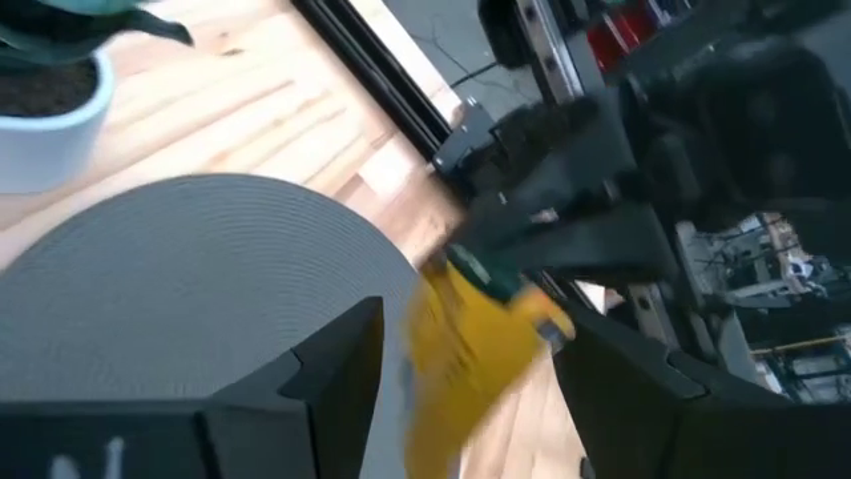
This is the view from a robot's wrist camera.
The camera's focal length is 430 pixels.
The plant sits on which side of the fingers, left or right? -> Left.
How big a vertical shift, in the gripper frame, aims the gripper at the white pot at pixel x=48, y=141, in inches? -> Up 1.1 inches.
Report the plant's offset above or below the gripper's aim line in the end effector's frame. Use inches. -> Up 3.1 inches.
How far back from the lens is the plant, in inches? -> 7.1 inches.
